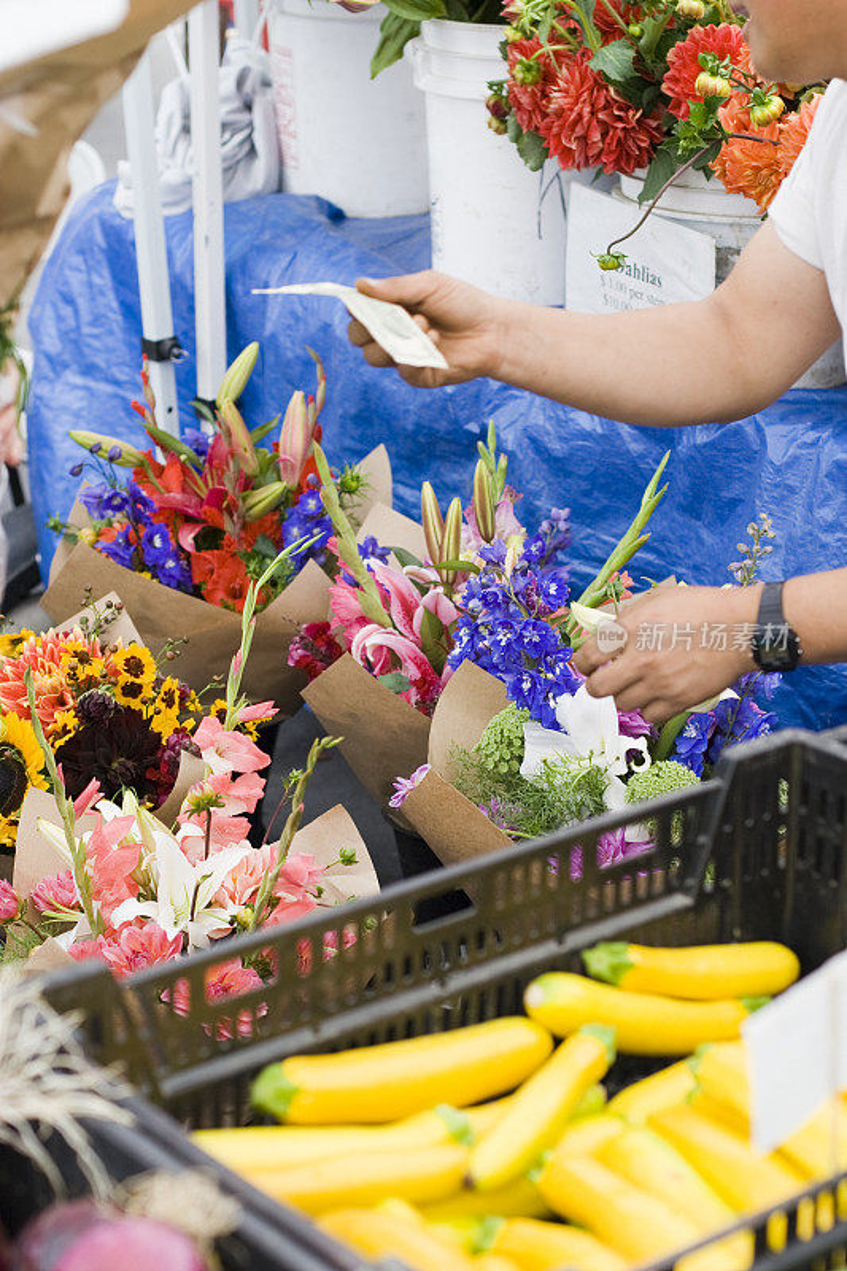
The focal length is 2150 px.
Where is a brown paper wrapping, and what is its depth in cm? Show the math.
Pixel: (210, 618)
Opposite edges: (54, 618), (410, 539)
Span in the image = sqrt((410 - 54)^2 + (618 - 539)^2) = 365 px
Real span ≈ 37.4 cm
Depth = focal length * real span / span in the image = 2150 * 37.4 / 365 = 220.3 cm
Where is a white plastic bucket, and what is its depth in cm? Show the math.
Pixel: (483, 175)
Opposite edges: (436, 19), (525, 299)
Span in the image = sqrt((525 - 436)^2 + (299 - 19)^2) = 294 px
Real span ≈ 34.2 cm
Depth = focal length * real span / span in the image = 2150 * 34.2 / 294 = 250.1 cm
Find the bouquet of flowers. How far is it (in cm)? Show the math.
Pixel: (555, 728)
Opposite edges: (396, 782), (777, 677)
Span in the image = sqrt((777 - 396)^2 + (782 - 677)^2) = 395 px
Real span ≈ 33.9 cm
Depth = focal length * real span / span in the image = 2150 * 33.9 / 395 = 184.5 cm
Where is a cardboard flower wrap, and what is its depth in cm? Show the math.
Pixel: (304, 842)
Opposite edges: (15, 865), (367, 855)
Span in the image = sqrt((367 - 15)^2 + (865 - 855)^2) = 352 px
Real span ≈ 29.5 cm
Depth = focal length * real span / span in the image = 2150 * 29.5 / 352 = 180.2 cm
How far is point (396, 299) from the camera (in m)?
1.968
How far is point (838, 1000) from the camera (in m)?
1.246
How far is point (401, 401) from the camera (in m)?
2.660
